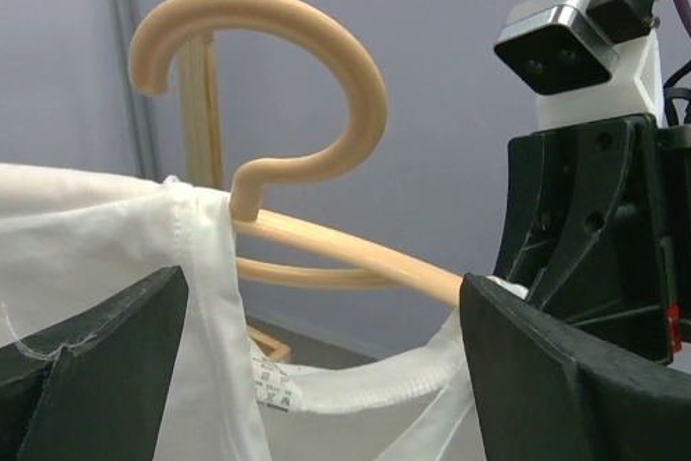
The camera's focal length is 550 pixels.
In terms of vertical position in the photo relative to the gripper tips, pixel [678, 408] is further down.
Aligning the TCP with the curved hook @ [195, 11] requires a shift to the left.
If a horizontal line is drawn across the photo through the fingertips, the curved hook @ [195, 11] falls above it.
